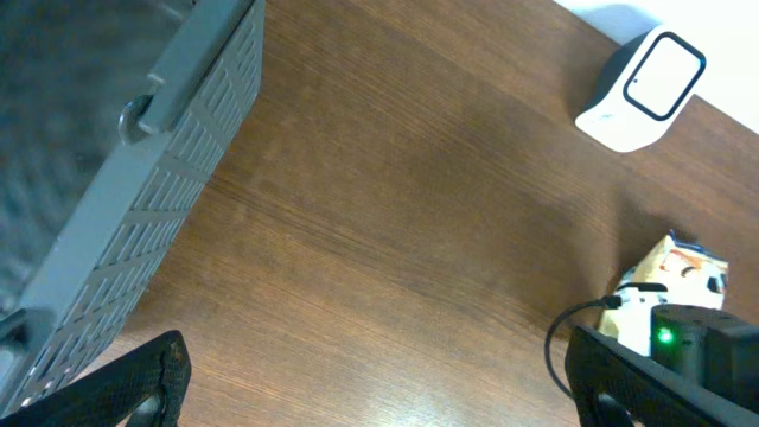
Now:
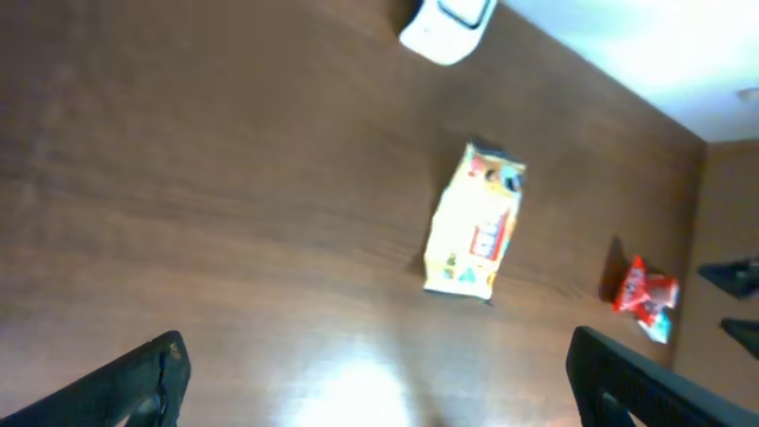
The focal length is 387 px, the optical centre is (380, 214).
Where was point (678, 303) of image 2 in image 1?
out of view
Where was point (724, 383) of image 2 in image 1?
out of view
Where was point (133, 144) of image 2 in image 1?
[322, 184]
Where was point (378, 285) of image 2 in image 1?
[508, 364]
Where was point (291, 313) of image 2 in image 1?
[417, 369]
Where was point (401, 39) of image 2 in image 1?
[576, 122]
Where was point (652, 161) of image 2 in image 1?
out of view
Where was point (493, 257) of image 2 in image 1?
hidden
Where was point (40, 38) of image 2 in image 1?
[280, 94]
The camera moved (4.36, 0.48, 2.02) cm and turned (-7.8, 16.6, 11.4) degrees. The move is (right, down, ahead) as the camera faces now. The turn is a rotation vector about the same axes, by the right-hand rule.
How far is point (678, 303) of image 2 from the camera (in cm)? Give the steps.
Match in image 1: out of view, so can't triangulate
Depth by eye ≈ 87.6 cm
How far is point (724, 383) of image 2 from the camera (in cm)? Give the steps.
Match in image 1: out of view, so can't triangulate
Depth by eye ≈ 79.1 cm
